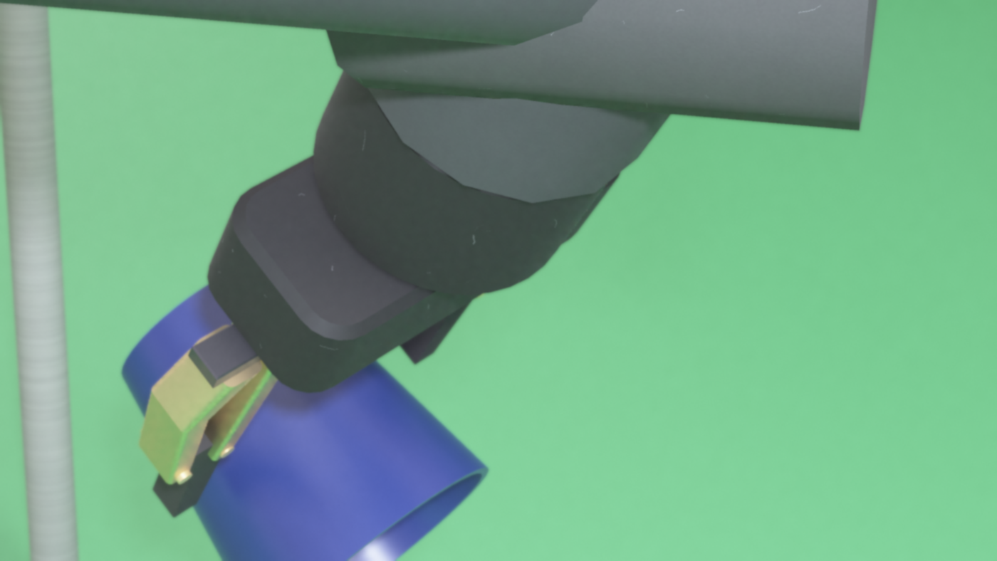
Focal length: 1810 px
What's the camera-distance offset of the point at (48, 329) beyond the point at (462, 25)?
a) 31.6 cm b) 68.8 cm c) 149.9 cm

b)

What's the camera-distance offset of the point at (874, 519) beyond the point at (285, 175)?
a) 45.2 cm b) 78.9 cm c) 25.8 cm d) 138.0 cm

b)

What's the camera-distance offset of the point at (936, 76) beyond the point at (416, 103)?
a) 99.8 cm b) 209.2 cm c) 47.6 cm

b)

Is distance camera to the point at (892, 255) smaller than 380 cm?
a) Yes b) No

a)

